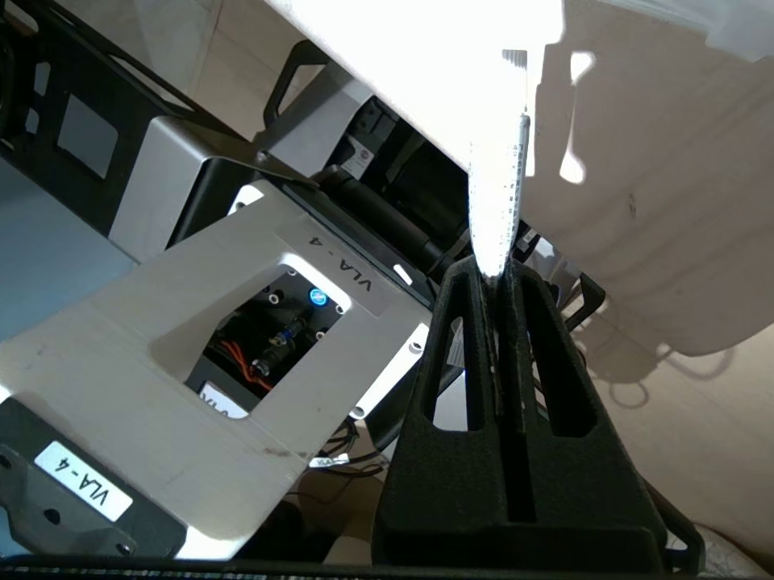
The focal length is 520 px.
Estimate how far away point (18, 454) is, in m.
0.21
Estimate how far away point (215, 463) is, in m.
0.24
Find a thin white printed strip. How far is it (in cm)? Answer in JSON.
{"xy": [108, 500], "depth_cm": 21.1}
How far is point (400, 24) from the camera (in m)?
0.19
